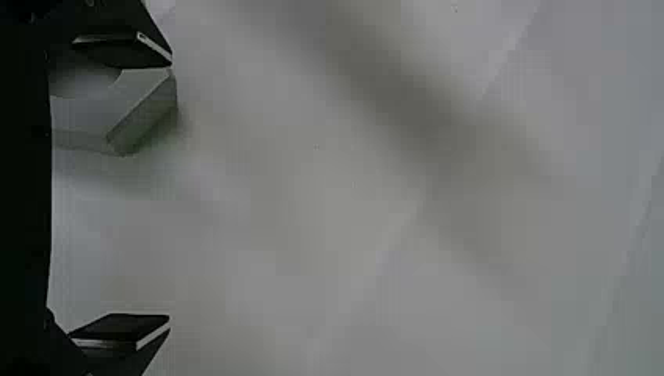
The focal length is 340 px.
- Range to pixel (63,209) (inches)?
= 8.5
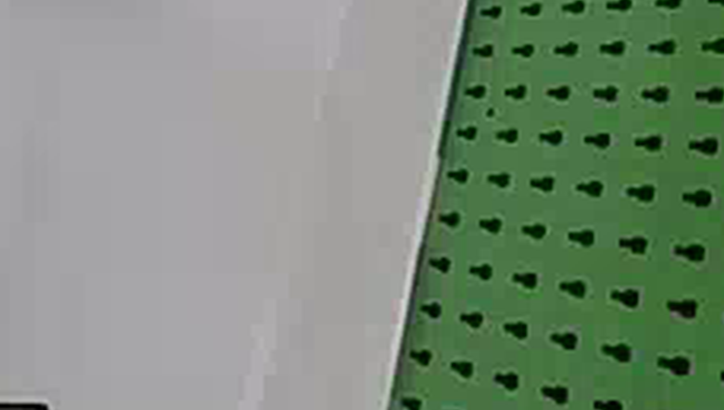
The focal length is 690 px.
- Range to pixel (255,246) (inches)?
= 22.6
